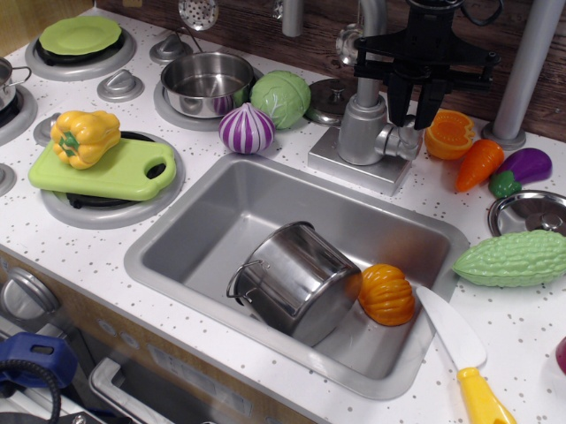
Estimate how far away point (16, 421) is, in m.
0.256
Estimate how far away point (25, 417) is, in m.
0.258
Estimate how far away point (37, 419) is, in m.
0.257
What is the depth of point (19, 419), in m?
0.257
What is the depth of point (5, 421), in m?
0.257
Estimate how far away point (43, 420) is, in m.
0.257
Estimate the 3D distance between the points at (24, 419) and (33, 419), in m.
0.004
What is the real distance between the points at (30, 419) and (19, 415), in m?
0.006
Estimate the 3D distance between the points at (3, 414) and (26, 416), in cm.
1.1
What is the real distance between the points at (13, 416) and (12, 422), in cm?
0.3
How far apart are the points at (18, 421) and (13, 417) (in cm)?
0.4
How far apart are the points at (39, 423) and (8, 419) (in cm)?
1.6
